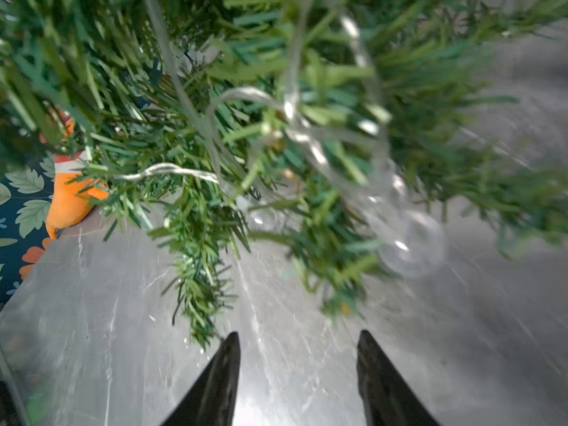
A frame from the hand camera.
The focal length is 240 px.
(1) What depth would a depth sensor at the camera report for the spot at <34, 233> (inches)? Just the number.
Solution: 20.8
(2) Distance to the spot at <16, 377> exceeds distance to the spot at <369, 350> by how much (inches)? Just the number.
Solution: 11.5
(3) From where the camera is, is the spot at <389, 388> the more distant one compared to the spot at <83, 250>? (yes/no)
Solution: no
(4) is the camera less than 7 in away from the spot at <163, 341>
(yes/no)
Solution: no
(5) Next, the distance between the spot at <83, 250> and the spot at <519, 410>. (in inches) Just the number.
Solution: 23.1
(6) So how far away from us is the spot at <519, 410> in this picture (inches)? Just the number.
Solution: 6.1
